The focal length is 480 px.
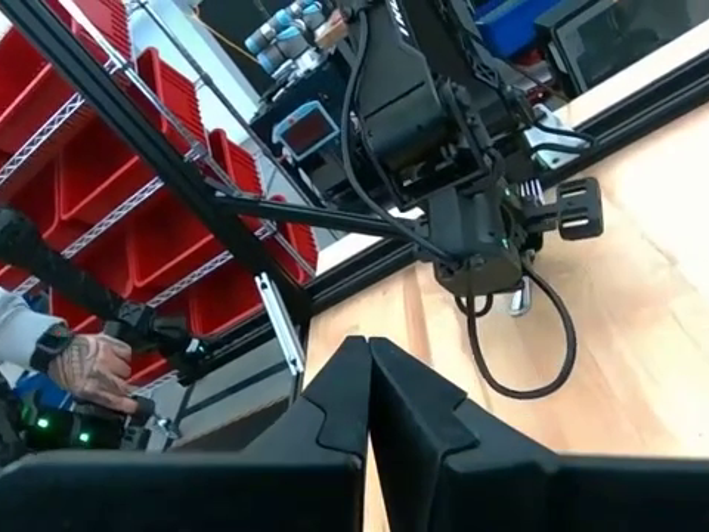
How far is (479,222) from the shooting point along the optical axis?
1.157 ft

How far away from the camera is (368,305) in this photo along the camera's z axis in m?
0.666

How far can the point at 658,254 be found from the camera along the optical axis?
44.8 cm

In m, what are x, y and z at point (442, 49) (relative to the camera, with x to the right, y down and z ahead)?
(0.092, -0.229, 0.513)

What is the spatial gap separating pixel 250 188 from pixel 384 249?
1.160 metres

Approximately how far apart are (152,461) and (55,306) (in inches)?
92.88

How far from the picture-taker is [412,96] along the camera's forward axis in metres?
0.342

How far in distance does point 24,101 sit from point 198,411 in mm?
1714

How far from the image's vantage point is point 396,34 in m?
0.353

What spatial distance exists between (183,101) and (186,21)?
3035 mm

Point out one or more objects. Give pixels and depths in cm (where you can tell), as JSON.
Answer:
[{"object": "black handle", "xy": [102, 430]}, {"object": "table stand red bins", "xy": [108, 163], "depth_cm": 166.1}]

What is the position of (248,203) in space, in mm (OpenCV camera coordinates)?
(-141, -83, 628)

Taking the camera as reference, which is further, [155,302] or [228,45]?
[228,45]

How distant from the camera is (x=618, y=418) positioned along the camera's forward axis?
1.187 feet

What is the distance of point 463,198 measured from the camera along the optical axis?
0.361 meters

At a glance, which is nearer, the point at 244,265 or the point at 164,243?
the point at 244,265

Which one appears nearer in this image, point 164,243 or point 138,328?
point 138,328

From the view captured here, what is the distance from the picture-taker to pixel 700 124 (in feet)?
1.768
